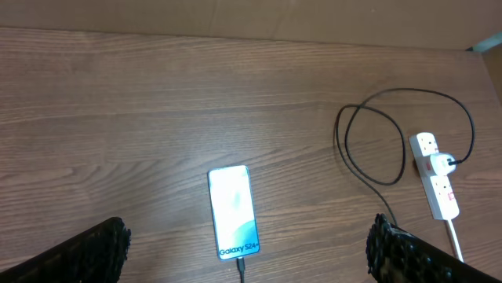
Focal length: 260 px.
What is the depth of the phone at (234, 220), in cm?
45.9
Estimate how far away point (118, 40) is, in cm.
48.9
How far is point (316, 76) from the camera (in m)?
0.61
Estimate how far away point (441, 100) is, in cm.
72.4
